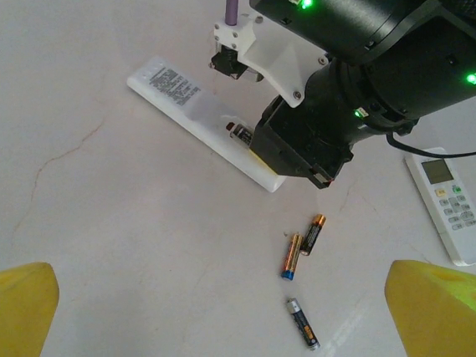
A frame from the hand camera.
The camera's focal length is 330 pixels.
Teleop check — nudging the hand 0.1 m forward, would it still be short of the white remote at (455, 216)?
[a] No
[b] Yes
[b]
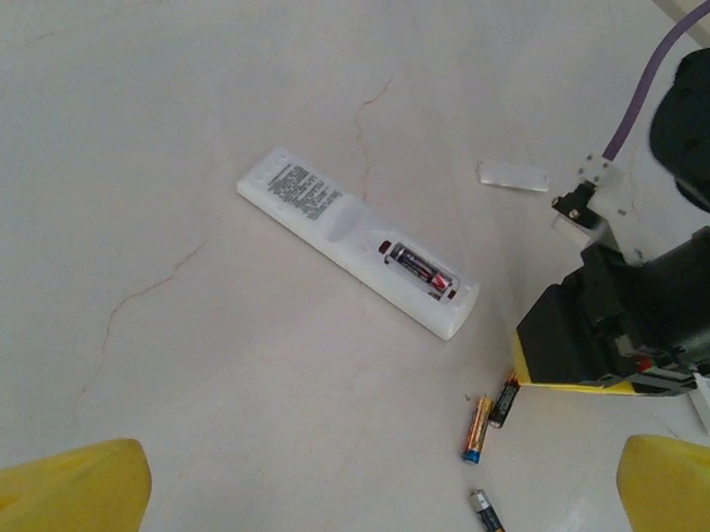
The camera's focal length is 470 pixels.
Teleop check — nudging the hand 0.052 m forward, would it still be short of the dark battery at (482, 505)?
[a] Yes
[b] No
[a]
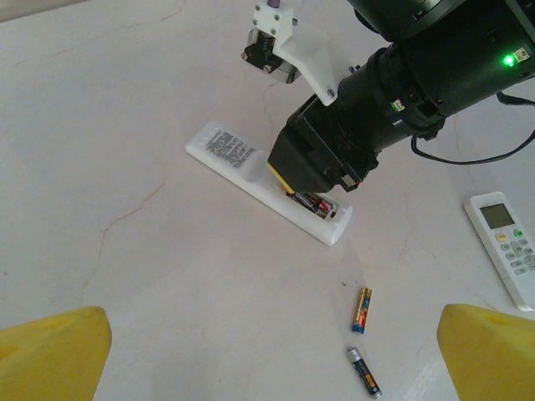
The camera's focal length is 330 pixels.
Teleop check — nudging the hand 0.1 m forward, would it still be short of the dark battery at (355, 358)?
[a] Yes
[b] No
[a]
